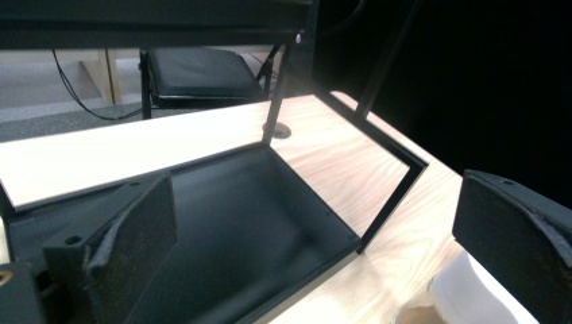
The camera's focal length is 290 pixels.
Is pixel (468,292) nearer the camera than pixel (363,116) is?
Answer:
Yes.
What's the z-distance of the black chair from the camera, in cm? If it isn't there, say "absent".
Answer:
97.1
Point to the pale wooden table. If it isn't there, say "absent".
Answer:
(136,151)
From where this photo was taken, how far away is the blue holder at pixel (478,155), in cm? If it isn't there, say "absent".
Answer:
absent
